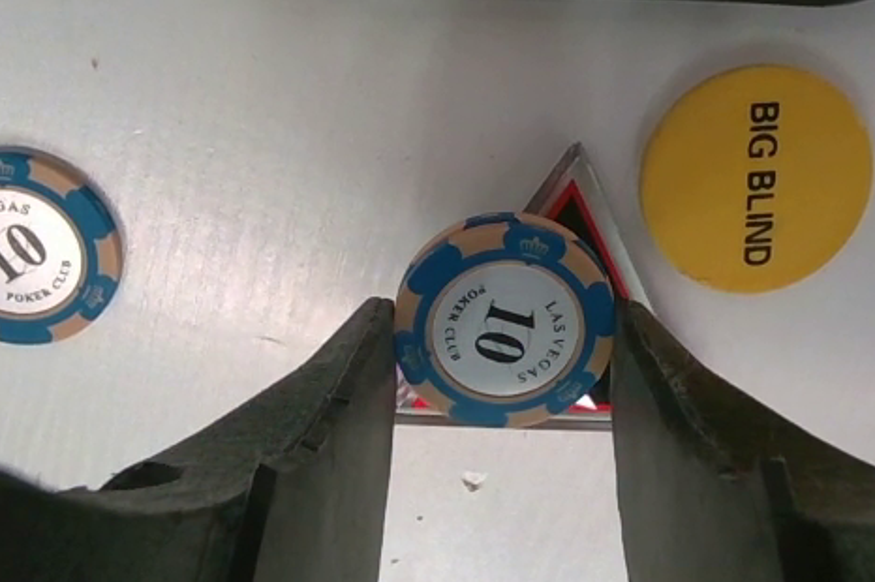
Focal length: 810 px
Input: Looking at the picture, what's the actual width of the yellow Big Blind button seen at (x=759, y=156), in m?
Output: 0.047m
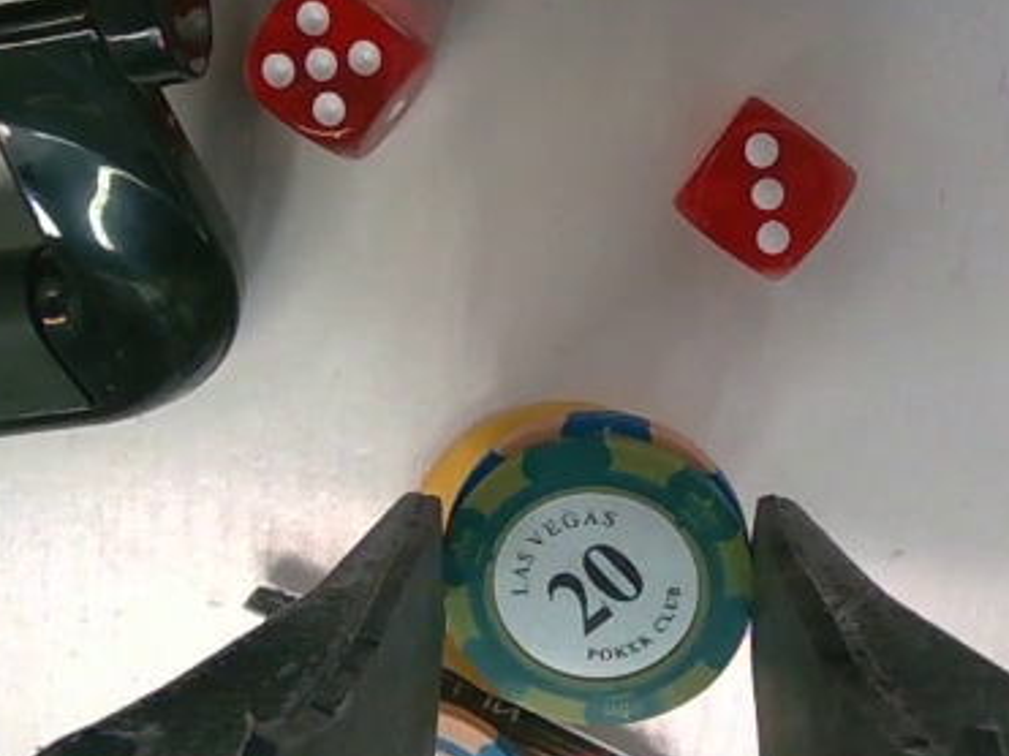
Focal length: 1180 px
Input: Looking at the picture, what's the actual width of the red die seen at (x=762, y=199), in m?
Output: 0.017m
